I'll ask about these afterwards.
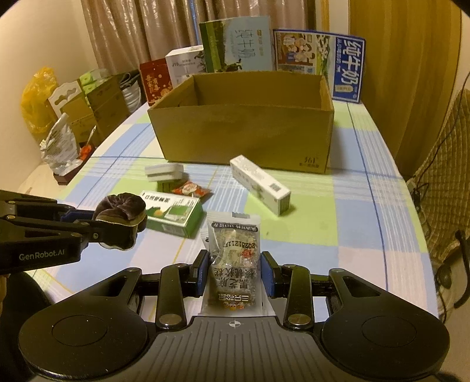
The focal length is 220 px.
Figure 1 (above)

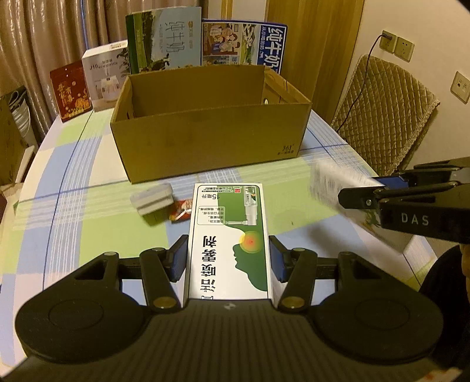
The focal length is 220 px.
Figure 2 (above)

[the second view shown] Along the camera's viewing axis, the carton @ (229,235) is 14 cm out.
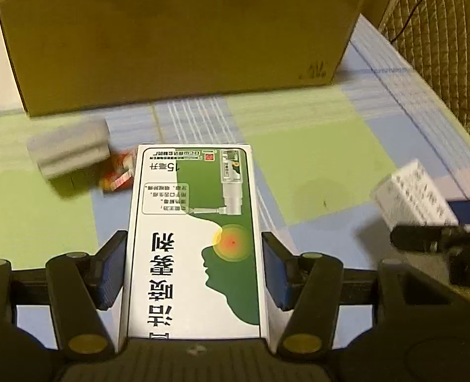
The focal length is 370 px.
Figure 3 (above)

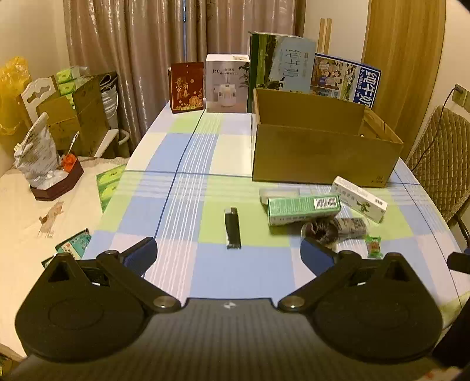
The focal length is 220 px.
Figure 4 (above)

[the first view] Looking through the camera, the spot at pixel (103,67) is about 144 cm away.
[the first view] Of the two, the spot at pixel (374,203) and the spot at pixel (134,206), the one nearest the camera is the spot at pixel (134,206).
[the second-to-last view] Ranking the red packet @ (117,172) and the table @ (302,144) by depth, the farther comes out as the table.
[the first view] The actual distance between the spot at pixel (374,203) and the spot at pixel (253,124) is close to 24 cm.
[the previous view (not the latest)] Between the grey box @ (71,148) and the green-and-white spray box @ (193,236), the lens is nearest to the green-and-white spray box.
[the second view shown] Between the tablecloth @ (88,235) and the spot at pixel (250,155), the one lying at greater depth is the spot at pixel (250,155).
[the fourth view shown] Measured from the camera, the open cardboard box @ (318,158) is 40 cm away.
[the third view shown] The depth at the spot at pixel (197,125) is 34 cm.
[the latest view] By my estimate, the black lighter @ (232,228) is 35 cm from the camera.
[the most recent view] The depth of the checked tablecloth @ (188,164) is 48 cm.
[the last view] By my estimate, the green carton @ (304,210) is 31 cm from the camera.
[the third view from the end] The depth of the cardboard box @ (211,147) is 36 cm.
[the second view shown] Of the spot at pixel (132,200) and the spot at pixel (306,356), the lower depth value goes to the spot at pixel (306,356).
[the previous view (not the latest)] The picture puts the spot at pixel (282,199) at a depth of 31 cm.
